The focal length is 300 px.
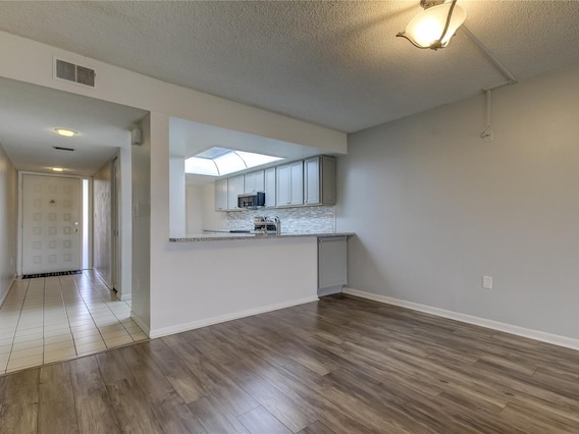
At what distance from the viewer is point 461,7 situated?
65.1 inches

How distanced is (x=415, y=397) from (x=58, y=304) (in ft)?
14.3

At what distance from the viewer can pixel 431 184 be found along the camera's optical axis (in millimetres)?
3547

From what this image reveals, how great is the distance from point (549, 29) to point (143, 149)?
3533 millimetres

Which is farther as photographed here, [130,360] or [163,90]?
[163,90]

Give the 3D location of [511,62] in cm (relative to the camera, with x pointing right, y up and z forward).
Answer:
(189, 132, 248)

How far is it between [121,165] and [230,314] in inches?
101

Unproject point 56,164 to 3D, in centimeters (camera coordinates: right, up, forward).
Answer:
(-410, 93, 549)

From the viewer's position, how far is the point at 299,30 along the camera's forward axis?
2.11m

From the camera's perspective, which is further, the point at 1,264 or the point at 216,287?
the point at 1,264

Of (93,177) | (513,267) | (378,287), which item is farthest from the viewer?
(93,177)

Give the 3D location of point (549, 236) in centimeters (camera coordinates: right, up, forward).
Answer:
(239, -18, 266)

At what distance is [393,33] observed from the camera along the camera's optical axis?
6.95 feet

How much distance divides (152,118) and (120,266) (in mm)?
2369

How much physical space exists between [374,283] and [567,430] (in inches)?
105

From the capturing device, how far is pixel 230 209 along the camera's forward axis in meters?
6.95

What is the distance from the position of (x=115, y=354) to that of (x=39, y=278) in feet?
15.2

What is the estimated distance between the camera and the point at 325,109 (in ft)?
11.7

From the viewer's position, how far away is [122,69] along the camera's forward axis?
2673mm

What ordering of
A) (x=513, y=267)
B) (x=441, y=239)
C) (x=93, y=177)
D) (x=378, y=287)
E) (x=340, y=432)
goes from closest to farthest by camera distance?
(x=340, y=432) < (x=513, y=267) < (x=441, y=239) < (x=378, y=287) < (x=93, y=177)

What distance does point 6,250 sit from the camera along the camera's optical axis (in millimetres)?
4391

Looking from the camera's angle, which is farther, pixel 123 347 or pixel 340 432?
pixel 123 347

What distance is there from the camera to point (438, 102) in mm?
3323
